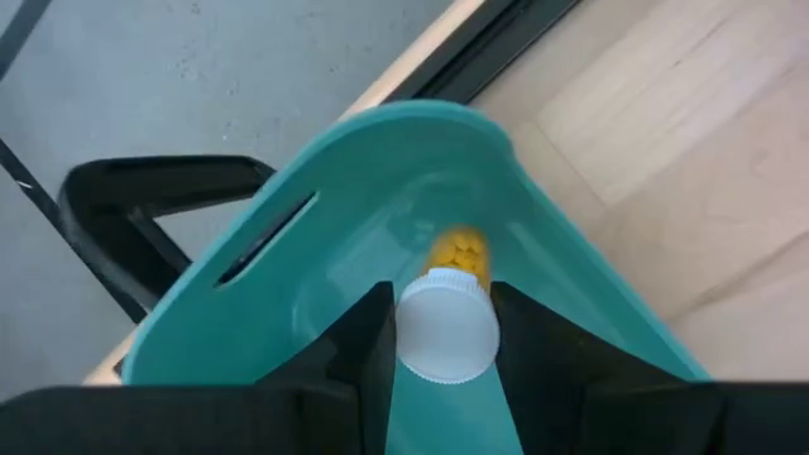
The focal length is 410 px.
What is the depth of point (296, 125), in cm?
104.6
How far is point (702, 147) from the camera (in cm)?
14.2
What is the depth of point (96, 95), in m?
1.178
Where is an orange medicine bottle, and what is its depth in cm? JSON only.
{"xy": [458, 253], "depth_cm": 12.4}
